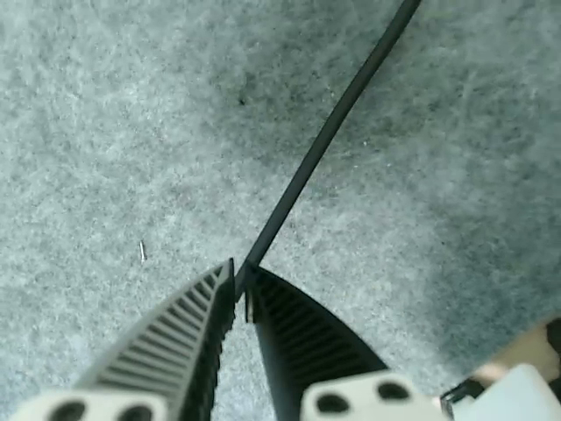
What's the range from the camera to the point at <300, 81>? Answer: 0.136 meters
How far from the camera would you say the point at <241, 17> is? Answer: 0.131 meters
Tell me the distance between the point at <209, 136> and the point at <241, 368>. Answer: 0.102 meters
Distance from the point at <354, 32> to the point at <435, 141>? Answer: 0.047 meters
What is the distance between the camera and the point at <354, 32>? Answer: 0.129 meters
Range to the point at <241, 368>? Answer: 0.176 meters
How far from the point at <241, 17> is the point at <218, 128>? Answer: 0.037 meters
